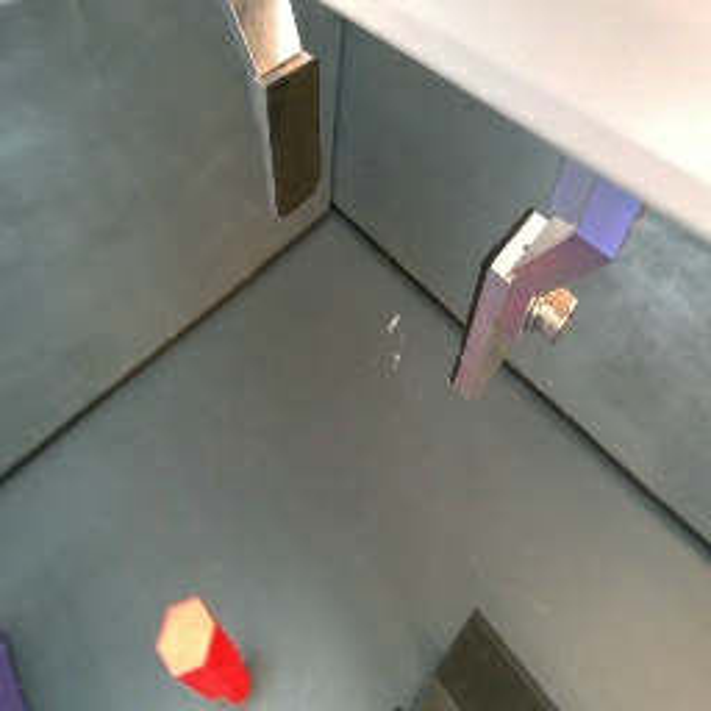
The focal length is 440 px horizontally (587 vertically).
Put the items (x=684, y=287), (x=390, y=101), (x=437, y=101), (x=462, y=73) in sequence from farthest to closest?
(x=390, y=101), (x=437, y=101), (x=684, y=287), (x=462, y=73)

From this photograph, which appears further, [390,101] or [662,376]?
[390,101]

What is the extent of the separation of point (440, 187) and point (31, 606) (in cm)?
37.2

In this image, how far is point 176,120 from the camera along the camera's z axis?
0.351m

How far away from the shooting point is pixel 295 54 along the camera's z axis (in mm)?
142

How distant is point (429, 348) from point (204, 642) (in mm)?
247

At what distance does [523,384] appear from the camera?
34.7cm

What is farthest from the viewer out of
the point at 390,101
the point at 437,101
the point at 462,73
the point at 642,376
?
the point at 390,101

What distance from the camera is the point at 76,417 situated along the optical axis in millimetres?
330

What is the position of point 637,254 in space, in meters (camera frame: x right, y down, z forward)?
(0.195, -0.053, 0.290)

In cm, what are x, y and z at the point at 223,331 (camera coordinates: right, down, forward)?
(-10.5, -1.7, 37.0)

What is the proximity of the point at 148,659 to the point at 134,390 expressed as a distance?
0.501 feet

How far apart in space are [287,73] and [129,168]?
0.817ft

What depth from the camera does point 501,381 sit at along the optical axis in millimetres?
348

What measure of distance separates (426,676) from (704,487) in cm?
20.6

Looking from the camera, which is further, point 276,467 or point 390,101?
point 390,101

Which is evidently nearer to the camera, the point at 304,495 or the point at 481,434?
the point at 304,495

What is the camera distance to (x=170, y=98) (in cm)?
34.8

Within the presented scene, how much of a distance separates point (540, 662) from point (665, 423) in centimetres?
14.9

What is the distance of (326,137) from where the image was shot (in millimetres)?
425

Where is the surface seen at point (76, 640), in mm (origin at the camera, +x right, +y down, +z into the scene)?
(-164, 128, 260)

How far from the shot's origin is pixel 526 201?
1.085ft

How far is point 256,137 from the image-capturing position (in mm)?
387
